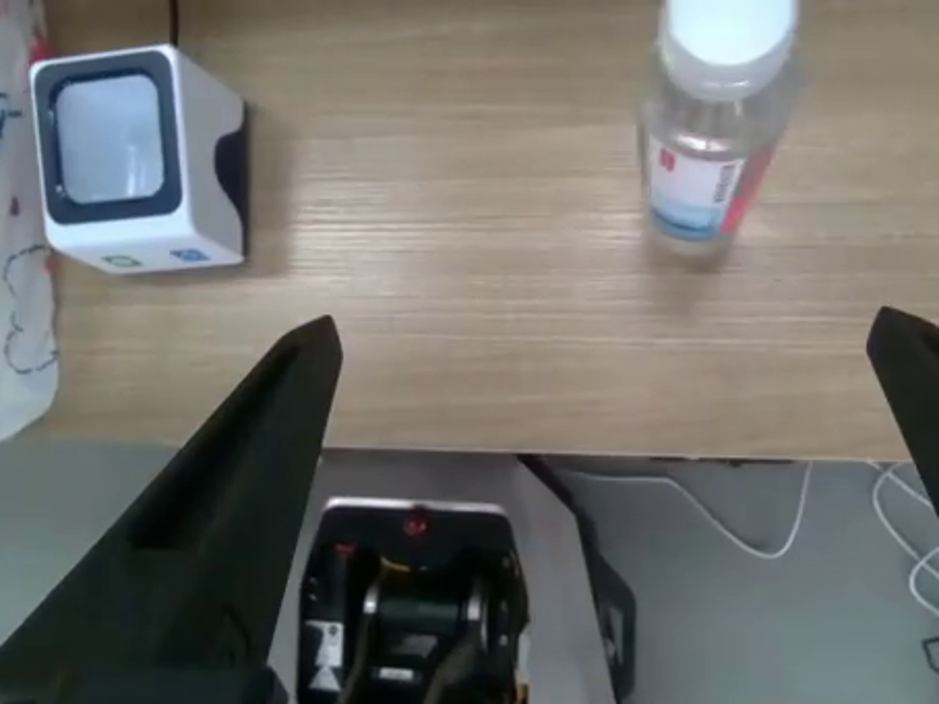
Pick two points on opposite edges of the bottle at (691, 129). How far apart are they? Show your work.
True size ≈ 4.9 cm
Opposite edges: (640, 129), (782, 129)
Size in pixels = 782 - 640 = 142 px
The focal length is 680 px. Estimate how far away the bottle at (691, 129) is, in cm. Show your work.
Depth = focal length * true size / size in pixels = 680 * 4.9 / 142 = 23.5 cm
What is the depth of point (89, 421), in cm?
43.3
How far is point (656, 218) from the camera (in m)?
0.333
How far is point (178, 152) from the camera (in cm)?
36.9
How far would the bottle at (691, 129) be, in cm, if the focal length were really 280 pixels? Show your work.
Depth = focal length * true size / size in pixels = 280 * 4.9 / 142 = 9.7 cm
